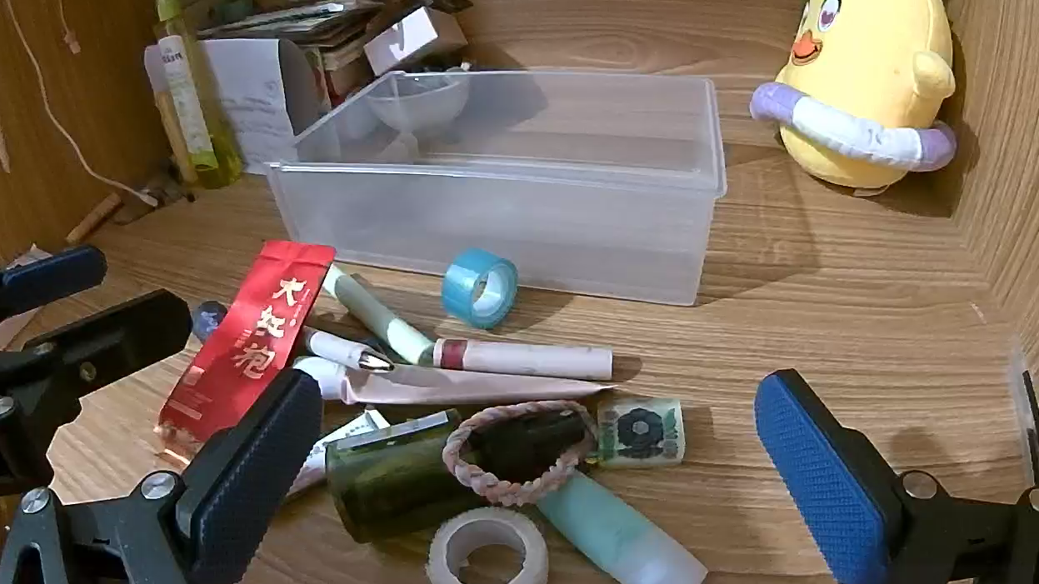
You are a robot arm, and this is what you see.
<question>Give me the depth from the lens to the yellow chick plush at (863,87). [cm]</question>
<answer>27.1</answer>
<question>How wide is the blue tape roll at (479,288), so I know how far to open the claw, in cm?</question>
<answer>4.0</answer>
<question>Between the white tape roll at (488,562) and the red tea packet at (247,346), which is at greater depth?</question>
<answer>red tea packet</answer>
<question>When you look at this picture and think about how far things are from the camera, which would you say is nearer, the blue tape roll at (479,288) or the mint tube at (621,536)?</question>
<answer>mint tube</answer>
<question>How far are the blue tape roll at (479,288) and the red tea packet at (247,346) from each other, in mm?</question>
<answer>119</answer>
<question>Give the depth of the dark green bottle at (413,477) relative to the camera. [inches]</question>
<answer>6.2</answer>
